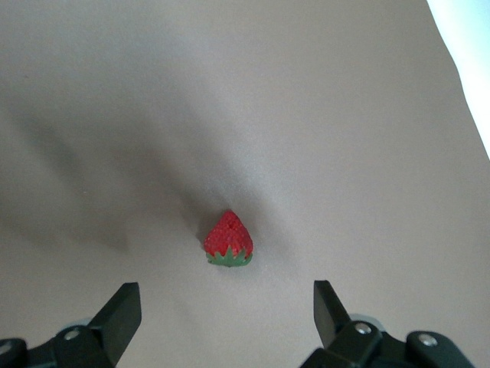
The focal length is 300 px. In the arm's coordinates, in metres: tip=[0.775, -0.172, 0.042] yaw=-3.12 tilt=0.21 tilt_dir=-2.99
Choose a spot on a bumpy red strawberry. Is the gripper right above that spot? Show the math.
Bumpy red strawberry: pixel (228, 245)
Spot straight below the gripper: (218, 266)
Error right in the picture ≈ 0.003 m
Error up in the picture ≈ 0.022 m
Picture right, in the arm's axes = (cos(yaw), sin(yaw)) = (cos(-3.12), sin(-3.12)) = (-1.000, -0.022)
Picture up, in the arm's axes = (-sin(yaw), cos(yaw)) = (0.022, -1.000)
Move = error right · picture right + error up · picture up = 0.003 · (-1.000, -0.022) + 0.022 · (0.022, -1.000) = (-0.003, -0.022) m
New position = tip + move = (0.775, -0.172) + (-0.003, -0.022) = (0.772, -0.194) m
Distance to move = √((-0.003)² + (-0.022)²) = 0.022 m
Lined up (within 0.02 m)? 0.022 ≥ 0.02, so no
